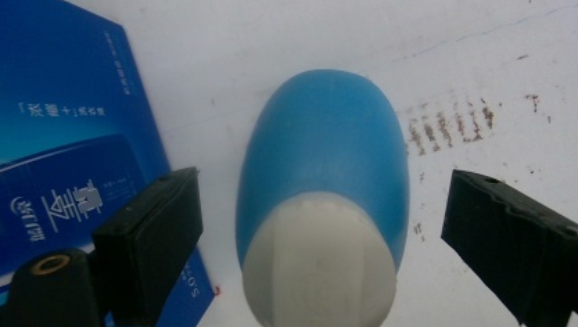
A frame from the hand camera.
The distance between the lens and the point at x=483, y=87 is 9 in.
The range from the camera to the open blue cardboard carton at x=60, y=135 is 6 in.
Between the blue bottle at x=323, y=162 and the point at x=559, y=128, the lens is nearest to the blue bottle at x=323, y=162.
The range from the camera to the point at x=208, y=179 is 10 in.
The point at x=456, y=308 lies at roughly 10 in from the camera.
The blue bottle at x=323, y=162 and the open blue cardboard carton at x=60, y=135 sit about 6 in from each other.
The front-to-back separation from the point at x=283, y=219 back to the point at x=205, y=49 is 7 in.
